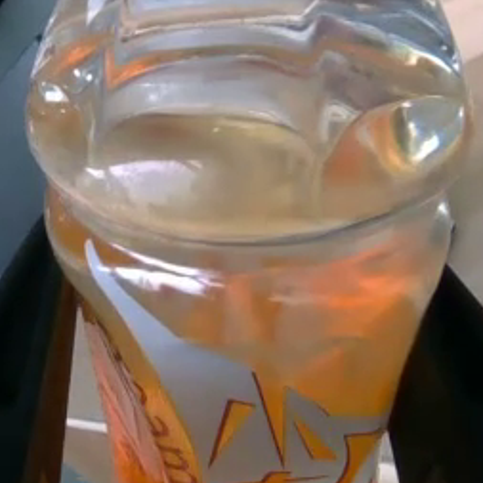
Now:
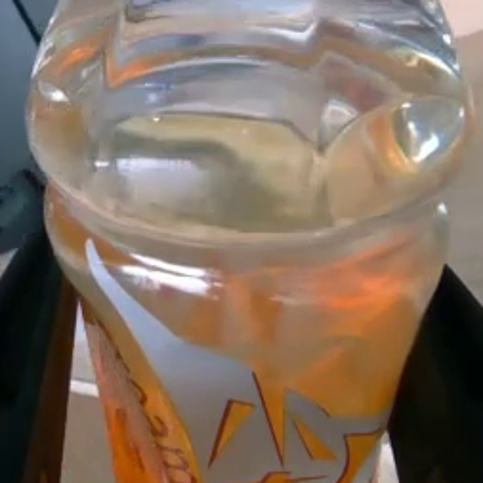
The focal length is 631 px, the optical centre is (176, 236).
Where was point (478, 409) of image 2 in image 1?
on the gripper
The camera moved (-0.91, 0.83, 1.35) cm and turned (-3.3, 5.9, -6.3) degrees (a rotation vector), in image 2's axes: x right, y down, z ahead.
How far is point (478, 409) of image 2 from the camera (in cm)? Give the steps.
Same point in image 1: it moves with the camera, so can't triangulate
Estimated depth ≈ 8.1 cm
